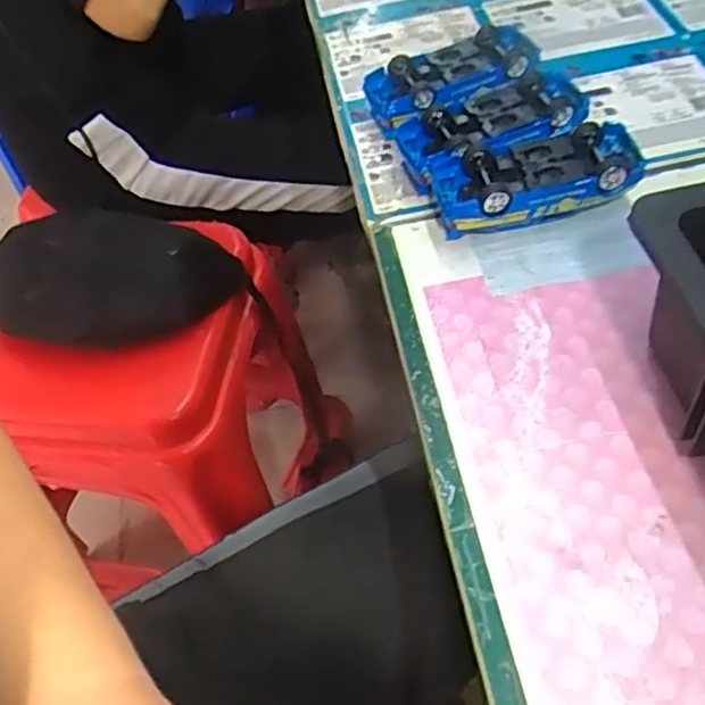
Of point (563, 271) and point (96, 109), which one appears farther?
point (96, 109)

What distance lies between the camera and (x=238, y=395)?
803mm

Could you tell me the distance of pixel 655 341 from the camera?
0.411 m

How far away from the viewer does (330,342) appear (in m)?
1.679

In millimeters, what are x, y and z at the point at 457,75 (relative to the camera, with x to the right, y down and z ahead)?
(84, -222, 580)

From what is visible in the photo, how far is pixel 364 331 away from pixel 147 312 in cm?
90.8

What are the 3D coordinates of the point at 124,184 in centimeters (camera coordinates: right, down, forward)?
(-28.8, -21.2, 91.6)

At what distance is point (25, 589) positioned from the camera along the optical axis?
0.262m

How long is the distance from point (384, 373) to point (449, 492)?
1.287 m

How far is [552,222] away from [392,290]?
12.5 cm

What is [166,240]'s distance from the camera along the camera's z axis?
0.748 metres

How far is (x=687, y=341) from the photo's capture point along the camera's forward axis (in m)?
0.389

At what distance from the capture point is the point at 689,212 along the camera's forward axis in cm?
36.6

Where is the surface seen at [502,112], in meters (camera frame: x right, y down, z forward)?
(0.109, -0.175, 0.527)

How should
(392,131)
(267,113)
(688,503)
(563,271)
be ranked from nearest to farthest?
(688,503) < (563,271) < (392,131) < (267,113)

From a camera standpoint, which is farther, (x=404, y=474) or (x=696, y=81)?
(x=696, y=81)

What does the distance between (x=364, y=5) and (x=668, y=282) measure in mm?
513

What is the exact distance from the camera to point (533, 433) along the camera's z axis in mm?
400

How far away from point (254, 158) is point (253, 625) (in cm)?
83.7

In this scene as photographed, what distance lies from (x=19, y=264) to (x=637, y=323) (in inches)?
23.71

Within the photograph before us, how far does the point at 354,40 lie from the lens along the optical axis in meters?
0.688

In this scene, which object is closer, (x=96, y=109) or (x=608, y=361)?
(x=608, y=361)

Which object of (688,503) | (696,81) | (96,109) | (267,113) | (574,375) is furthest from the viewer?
(267,113)
